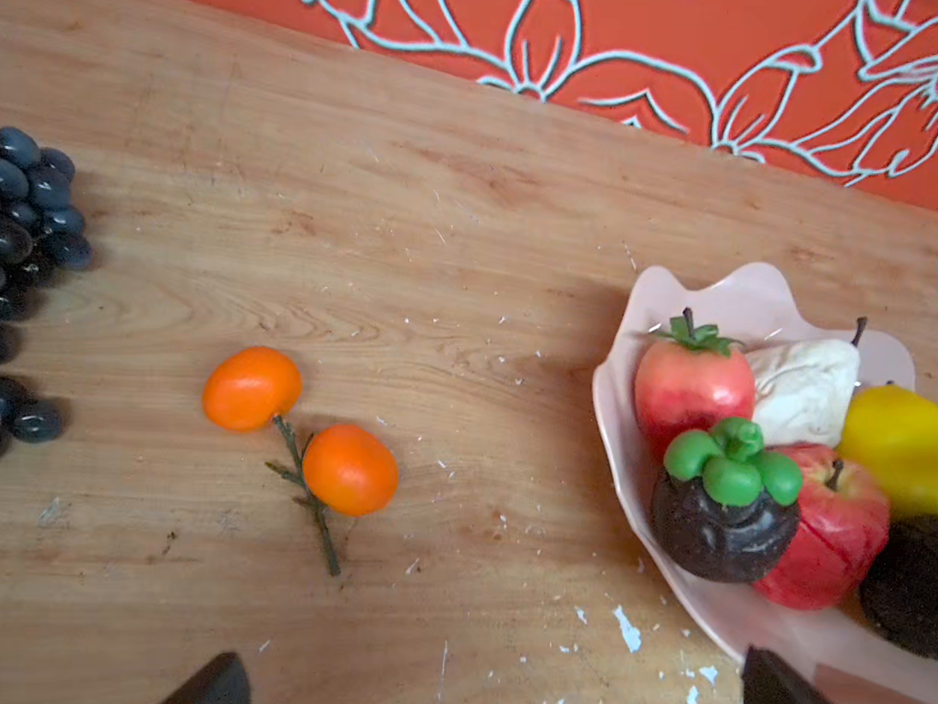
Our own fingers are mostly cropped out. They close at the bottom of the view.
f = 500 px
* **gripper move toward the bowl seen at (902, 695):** Right 0.179 m / down 0.122 m / forward 0.076 m.
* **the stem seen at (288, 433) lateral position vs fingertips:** Left 0.093 m.
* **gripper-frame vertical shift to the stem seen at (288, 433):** Down 0.035 m.
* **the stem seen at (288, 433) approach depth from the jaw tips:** 0.142 m.
